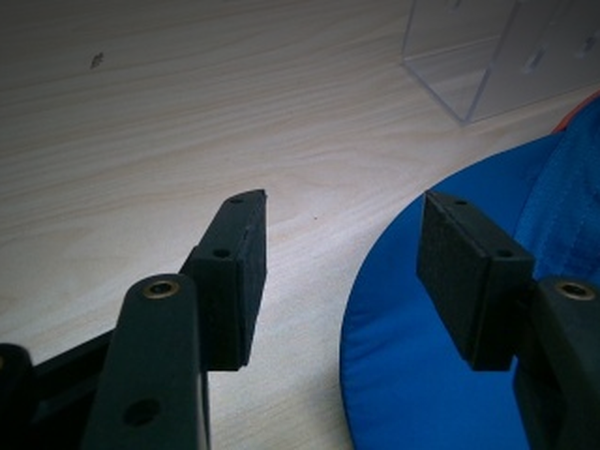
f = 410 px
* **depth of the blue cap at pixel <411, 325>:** 5.2 in.
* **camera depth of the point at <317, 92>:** 9.2 in.
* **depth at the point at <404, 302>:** 5.2 in.
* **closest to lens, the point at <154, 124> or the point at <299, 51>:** The point at <154, 124>.
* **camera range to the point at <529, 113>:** 9.0 in.
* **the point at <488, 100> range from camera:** 8.2 in.
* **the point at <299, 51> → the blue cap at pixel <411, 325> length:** 7.6 in.
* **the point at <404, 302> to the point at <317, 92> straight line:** 5.8 in.
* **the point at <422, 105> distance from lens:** 9.0 in.
